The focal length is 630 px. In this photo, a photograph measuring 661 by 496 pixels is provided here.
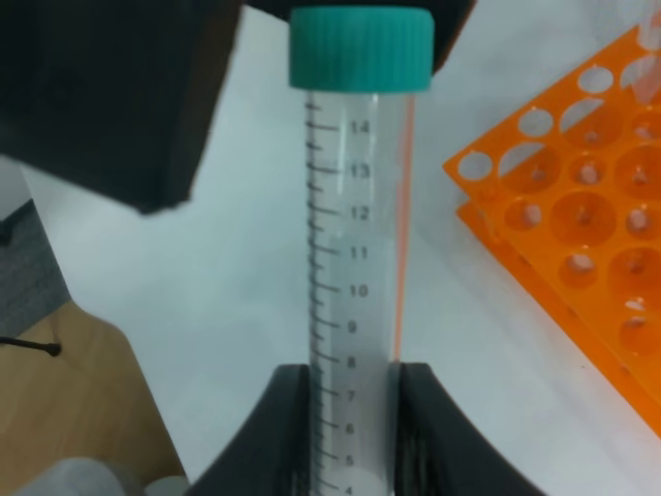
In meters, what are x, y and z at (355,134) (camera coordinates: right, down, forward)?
(0.003, -0.017, 0.091)

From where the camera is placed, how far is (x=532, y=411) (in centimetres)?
31.1

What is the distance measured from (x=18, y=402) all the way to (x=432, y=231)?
1266 millimetres

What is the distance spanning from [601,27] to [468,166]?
137 mm

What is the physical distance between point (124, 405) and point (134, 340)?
0.953 metres

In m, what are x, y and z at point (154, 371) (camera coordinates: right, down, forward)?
(-0.106, 0.073, 0.376)

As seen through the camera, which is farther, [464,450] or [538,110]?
[538,110]

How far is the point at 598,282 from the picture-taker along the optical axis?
260mm

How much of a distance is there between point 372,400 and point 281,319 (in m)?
0.266

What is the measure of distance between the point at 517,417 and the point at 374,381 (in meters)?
0.234

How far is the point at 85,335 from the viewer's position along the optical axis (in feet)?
4.457

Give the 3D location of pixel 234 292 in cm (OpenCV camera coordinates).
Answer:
(-5.9, 2.7, 38.1)

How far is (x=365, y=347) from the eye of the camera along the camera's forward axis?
100 millimetres

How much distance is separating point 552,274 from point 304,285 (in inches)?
5.93

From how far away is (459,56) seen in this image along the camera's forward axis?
0.404 meters

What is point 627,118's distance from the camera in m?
0.292

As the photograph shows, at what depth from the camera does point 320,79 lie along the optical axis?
90 mm

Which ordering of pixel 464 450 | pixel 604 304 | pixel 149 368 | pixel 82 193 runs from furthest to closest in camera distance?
pixel 82 193 > pixel 149 368 > pixel 604 304 > pixel 464 450

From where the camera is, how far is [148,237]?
0.416 meters

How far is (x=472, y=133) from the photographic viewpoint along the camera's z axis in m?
0.379

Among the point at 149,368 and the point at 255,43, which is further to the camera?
the point at 255,43

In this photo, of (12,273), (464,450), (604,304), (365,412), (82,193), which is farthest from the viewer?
(12,273)

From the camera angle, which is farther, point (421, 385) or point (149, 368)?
point (149, 368)
